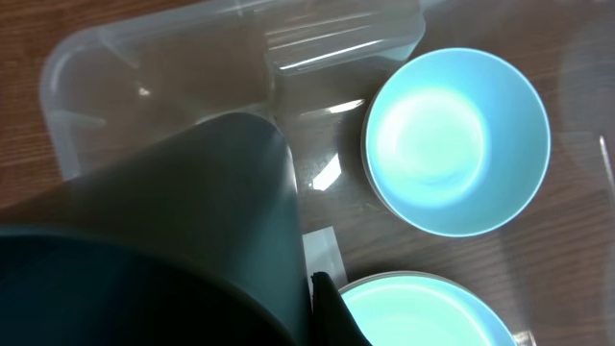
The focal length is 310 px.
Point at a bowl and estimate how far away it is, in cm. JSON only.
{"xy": [456, 139], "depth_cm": 24.4}
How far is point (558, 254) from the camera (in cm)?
27.6
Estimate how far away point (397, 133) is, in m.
0.244
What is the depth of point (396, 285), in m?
0.247
